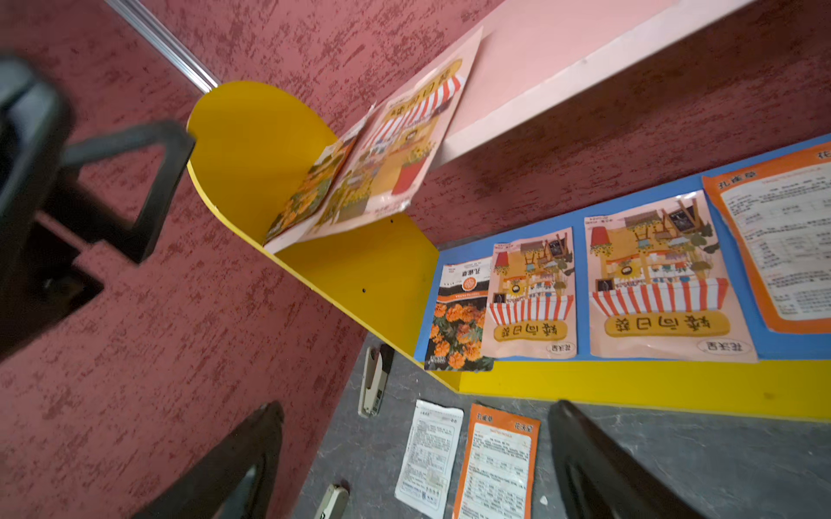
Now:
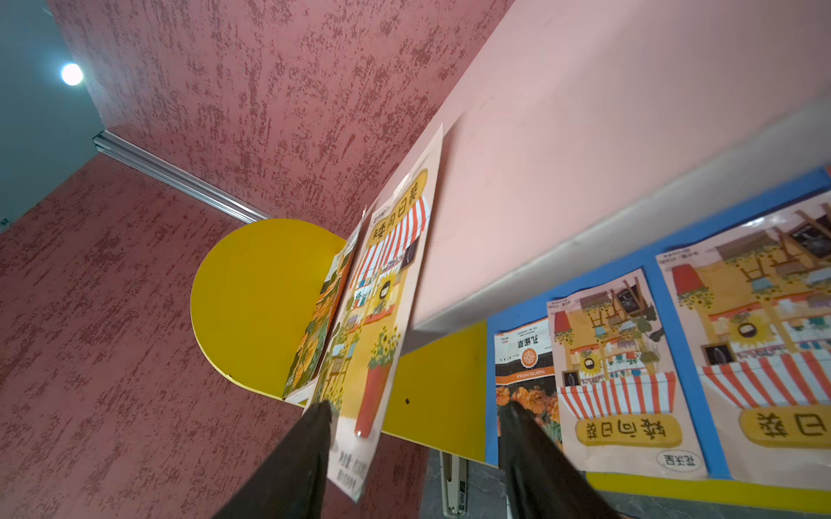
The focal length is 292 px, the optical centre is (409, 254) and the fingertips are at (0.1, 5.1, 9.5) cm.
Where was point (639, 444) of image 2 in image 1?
[537, 339]
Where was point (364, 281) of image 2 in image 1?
[381, 140]
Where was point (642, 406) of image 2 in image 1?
[546, 315]
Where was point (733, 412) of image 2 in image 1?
[603, 318]
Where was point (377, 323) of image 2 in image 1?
[405, 150]
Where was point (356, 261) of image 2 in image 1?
[366, 136]
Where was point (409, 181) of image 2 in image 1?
[438, 72]
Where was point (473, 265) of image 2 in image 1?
[502, 97]
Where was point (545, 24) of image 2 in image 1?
out of view
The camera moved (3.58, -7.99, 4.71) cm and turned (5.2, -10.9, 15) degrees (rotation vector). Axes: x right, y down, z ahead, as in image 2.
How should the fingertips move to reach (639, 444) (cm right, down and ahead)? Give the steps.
Same point in image 1: (537, 339)
Lens distortion: small
Without the rotation = (537, 339) rotated by (-5.2, 10.9, -15) degrees = (640, 331)
Parallax in y = 331 - 444 = -113 px
Pixels from centre = 331 - 254 = 77 px
Depth = (focal length * move down - pixels from centre * move ahead) / parallax = (292 * (-7.99) - 77 * 4.71) / (-113) = (-2333.08 - 362.67) / (-113) = -2695.75 / (-113) = 23.9 cm
Right of the camera: about 18.9 cm
Down from the camera: about 14.7 cm
From the fingertips = (right, down, depth) - fingertips = (18.9, 14.7, 23.9) - (0.1, 5.1, 9.5) = (18.8, 9.6, 14.4) cm
Is that point where the fingertips would close? no
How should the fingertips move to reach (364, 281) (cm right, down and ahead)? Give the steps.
Same point in image 1: (381, 140)
Lens distortion: small, but non-square pixels can throw off triangulation
Estimated depth: about 20.1 cm
Right of the camera = (x - centre x) * depth / focal length = (364 - 409) * 20.1 / 292 = -3.1 cm
Down from the camera = (y - centre y) * depth / focal length = (281 - 254) * 20.1 / 292 = 1.9 cm
From the fingertips = (right, down, depth) - fingertips = (-3.1, 1.9, 20.1) - (0.1, 5.1, 9.5) = (-3.2, -3.2, 10.6) cm
Is that point where the fingertips would close? no
